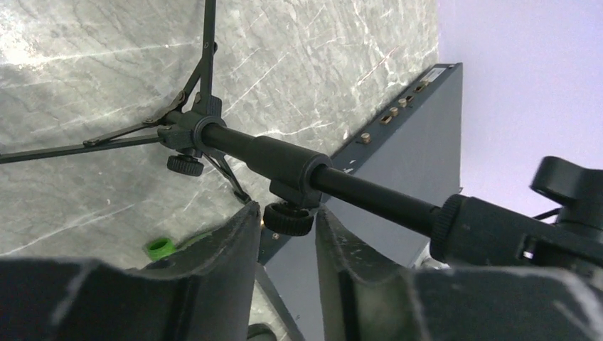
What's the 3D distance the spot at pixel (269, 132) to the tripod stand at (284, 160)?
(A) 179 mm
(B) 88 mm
A

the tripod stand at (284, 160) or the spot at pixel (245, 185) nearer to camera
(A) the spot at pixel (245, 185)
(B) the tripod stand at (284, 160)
B

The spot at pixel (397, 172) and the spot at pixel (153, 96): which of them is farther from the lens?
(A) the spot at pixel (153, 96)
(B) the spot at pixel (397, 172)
B

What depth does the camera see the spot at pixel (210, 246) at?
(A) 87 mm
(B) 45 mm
A

